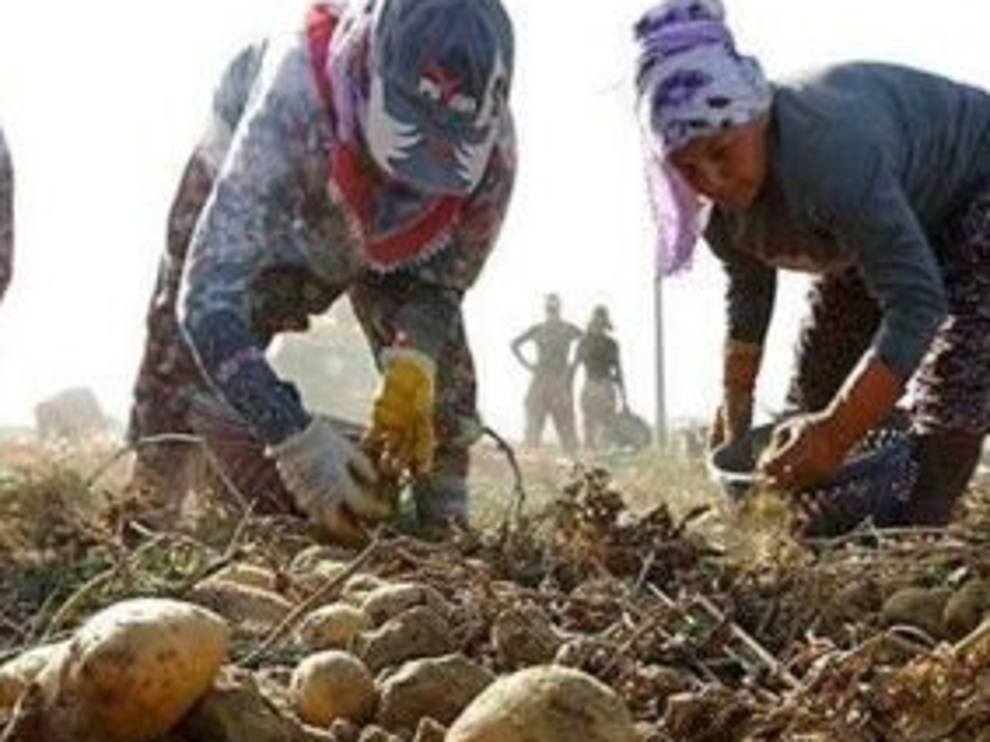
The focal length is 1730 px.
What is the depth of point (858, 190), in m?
2.854
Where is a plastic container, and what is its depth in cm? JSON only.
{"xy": [837, 491], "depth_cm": 305.5}
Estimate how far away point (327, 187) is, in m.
2.954
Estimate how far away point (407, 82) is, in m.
2.709
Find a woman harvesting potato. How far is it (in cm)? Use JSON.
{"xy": [855, 229], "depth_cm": 286.7}
